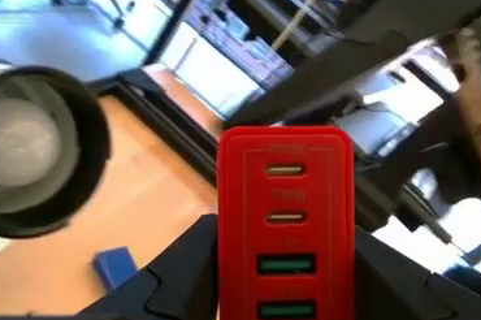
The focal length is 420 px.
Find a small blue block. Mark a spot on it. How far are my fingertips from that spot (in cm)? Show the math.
Where the fingertips would meet: at (272, 235), depth: about 11.0 cm
Small blue block: at (113, 262), depth: about 40.2 cm
Ahead = object depth - fingertip depth = 40.2 - 11.0 = 29.2 cm
Right of the fingertips: about -12.5 cm
Down from the fingertips: about 7.7 cm
Straight-line distance = sqrt(ahead^2 + right^2 + down^2) = sqrt(29.2^2 + (-12.5)^2 + 7.7^2) = 32.7 cm
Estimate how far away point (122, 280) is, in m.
0.394
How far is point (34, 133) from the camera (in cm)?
27.4
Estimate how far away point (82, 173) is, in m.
0.308
